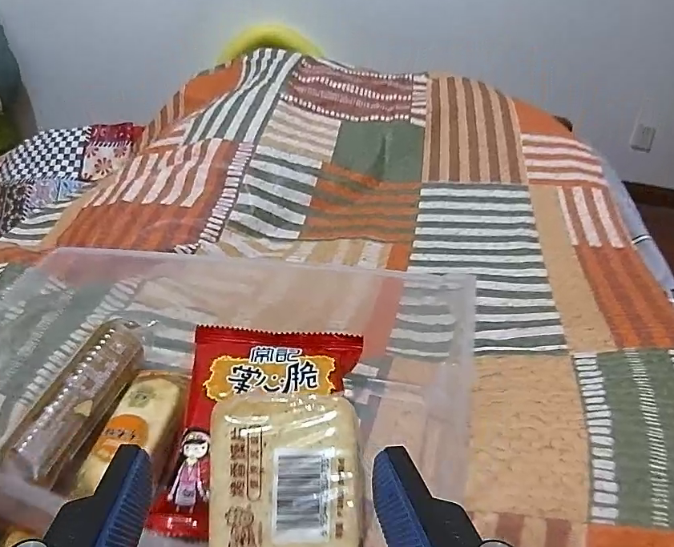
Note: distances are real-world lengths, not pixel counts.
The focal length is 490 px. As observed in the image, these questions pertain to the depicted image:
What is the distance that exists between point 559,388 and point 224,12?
1.45 m

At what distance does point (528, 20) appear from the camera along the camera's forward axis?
1.29 m

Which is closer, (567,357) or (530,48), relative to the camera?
(567,357)

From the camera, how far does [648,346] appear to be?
0.900 feet

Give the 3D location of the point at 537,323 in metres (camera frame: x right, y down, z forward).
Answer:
(0.143, 0.031, 0.331)

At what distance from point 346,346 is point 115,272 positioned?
0.14 m

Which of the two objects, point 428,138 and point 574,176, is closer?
point 574,176

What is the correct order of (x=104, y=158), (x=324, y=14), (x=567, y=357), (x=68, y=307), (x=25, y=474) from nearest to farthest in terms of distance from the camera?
(x=25, y=474), (x=567, y=357), (x=68, y=307), (x=104, y=158), (x=324, y=14)

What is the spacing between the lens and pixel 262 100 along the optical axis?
605 millimetres

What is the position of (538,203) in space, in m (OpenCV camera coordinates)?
(0.215, -0.078, 0.497)

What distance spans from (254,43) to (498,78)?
754mm

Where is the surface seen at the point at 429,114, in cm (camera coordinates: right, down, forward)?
(12.6, -21.2, 63.1)

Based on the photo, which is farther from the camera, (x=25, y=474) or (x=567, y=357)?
(x=567, y=357)

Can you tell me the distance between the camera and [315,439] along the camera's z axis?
0.566 feet

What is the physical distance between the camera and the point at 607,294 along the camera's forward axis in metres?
0.35

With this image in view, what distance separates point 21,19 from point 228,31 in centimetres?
74.1

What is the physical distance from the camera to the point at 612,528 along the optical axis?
0.603ft

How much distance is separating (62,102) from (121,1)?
0.45 meters

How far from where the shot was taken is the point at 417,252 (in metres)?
0.46

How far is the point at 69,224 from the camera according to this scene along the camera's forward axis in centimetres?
50.5

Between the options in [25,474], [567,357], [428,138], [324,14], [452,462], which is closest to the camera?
[452,462]

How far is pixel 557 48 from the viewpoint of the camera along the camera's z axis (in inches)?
52.35

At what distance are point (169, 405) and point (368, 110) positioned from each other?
1.687 feet
